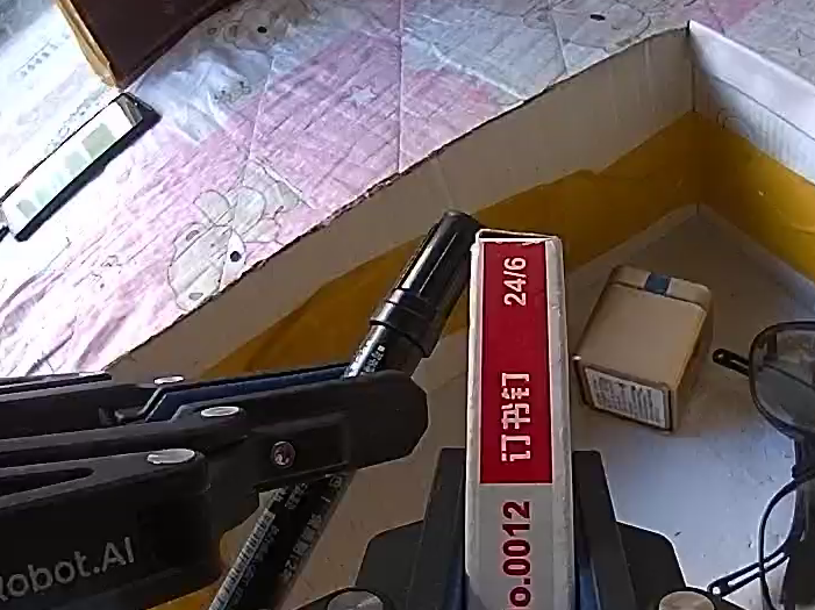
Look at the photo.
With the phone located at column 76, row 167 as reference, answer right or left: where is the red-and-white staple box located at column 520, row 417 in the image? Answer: Right
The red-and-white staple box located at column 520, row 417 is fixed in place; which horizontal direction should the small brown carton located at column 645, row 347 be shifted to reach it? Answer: Left
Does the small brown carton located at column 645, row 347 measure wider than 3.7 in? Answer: No
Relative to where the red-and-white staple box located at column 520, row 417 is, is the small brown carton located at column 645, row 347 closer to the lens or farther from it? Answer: Farther
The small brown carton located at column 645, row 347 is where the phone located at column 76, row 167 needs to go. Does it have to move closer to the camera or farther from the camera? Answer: Closer
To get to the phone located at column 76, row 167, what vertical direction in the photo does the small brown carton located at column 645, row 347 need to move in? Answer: Up
